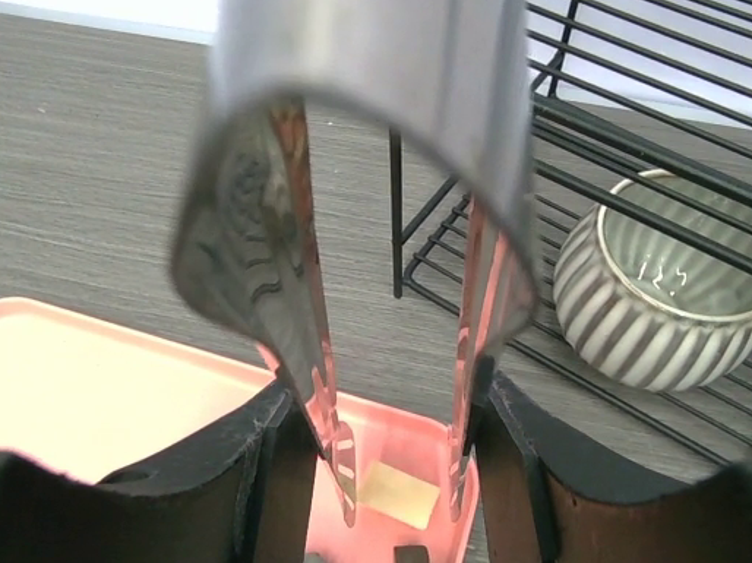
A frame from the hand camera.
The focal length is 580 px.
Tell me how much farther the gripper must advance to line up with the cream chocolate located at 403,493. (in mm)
Something like 28 millimetres.

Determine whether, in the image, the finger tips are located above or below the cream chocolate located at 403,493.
The finger tips appear above the cream chocolate located at 403,493 in the image.

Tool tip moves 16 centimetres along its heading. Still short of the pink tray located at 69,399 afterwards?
No

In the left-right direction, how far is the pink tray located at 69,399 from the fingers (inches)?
For the pink tray located at 69,399: 7.1 inches to the left.

